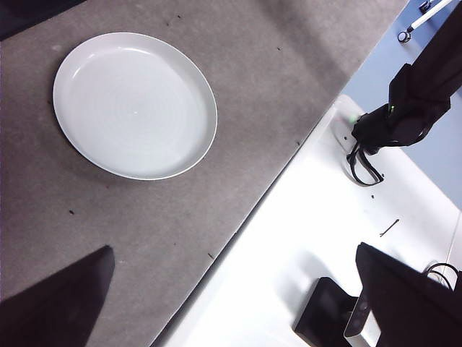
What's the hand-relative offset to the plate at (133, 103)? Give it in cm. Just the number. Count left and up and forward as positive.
[12, 1, 30]
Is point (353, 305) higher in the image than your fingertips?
no
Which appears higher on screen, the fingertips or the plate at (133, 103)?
the plate at (133, 103)
